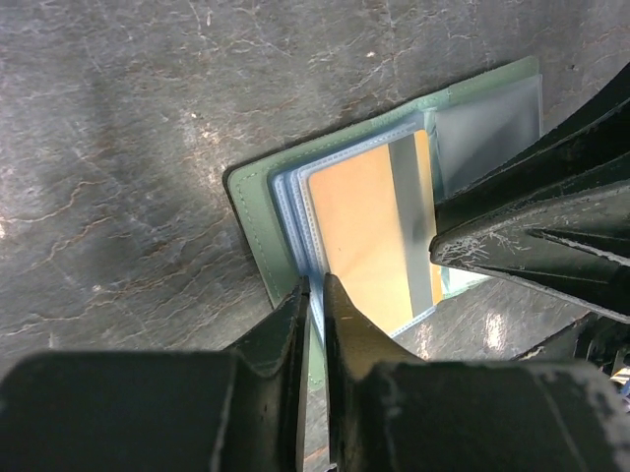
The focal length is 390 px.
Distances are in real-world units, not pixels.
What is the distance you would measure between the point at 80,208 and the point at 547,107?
0.741 ft

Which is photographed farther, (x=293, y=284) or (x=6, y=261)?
(x=293, y=284)

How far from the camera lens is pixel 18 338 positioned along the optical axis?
0.363 feet

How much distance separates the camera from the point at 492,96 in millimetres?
178

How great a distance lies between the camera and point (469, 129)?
17.4 centimetres

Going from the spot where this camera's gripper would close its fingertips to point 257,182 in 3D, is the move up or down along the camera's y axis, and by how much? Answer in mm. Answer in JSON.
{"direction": "up", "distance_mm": 38}

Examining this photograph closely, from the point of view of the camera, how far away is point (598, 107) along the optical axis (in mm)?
142

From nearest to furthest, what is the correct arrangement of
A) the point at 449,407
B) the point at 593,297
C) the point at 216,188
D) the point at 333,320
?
the point at 449,407 < the point at 333,320 < the point at 216,188 < the point at 593,297

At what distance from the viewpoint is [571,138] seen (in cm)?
14.1

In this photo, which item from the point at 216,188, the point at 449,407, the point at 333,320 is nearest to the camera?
the point at 449,407

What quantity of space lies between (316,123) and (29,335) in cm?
11.3

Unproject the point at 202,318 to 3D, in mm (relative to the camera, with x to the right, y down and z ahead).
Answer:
(-43, 29, 139)

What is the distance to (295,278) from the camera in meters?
0.149

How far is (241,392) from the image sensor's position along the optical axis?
3.6cm

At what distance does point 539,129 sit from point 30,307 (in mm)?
233

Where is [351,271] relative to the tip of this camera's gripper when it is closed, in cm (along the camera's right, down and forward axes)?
(1.4, -0.6, 0.4)

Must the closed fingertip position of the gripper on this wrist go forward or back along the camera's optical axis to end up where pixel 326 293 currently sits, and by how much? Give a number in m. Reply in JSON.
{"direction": "back", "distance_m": 0.022}

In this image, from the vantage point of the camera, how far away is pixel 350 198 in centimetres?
14.4

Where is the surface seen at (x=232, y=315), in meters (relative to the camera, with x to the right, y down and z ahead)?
(-0.033, 0.029, 0.145)

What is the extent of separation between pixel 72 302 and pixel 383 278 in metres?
0.112

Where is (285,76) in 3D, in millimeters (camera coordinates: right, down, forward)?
(-12, -54, 129)

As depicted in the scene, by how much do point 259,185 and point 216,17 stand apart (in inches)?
2.05

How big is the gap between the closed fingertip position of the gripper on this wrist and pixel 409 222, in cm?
4.8

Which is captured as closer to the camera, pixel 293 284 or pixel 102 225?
pixel 102 225

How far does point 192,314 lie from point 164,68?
80 mm

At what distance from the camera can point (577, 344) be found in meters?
0.319

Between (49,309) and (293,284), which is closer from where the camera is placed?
(49,309)
